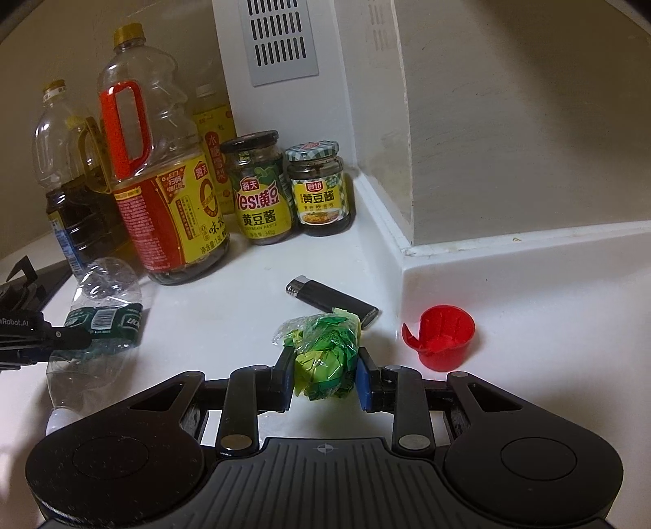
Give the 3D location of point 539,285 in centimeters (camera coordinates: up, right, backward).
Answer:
(-0.4, 16.5, -19.0)

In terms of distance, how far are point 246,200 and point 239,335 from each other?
0.158 m

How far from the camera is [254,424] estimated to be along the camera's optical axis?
0.065 meters

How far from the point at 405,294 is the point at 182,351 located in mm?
176

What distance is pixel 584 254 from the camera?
179mm

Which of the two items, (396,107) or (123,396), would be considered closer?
(396,107)

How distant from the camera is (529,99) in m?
0.130

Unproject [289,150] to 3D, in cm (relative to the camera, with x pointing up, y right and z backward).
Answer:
(14.4, -3.8, -31.5)

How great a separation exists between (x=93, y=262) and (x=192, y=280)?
12.7cm

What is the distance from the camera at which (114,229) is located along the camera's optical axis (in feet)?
0.981

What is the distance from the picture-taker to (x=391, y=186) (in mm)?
210

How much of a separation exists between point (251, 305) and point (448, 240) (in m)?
0.170

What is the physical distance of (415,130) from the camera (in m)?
0.146

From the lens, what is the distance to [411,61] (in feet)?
0.407

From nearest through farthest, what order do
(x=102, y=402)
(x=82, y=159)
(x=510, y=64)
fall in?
1. (x=510, y=64)
2. (x=102, y=402)
3. (x=82, y=159)

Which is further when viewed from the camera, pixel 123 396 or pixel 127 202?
pixel 127 202

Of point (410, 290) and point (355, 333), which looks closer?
point (355, 333)

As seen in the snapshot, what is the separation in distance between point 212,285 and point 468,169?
25.4 cm

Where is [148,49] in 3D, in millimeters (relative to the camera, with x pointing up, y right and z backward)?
(232, -175, -199)

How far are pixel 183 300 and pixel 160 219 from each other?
0.084 metres

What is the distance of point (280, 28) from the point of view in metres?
0.270

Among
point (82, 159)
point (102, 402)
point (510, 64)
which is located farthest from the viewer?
point (82, 159)

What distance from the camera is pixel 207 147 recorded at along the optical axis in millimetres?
399
